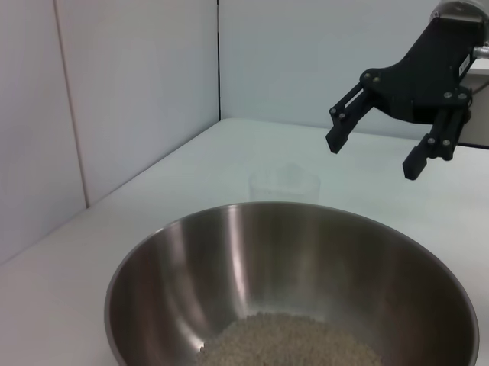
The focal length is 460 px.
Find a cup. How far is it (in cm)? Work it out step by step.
Pixel: (284, 184)
Endpoints: (248, 180), (320, 184)
Apparent span = √((320 − 248)² + (184 − 180)²) = 72 px
Real span ≈ 9.6 cm
Depth = focal length × real span / apparent span = 460 × 9.6 / 72 = 61.3 cm
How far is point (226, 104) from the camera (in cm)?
88.4
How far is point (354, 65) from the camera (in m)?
0.77
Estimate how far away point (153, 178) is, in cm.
63.9
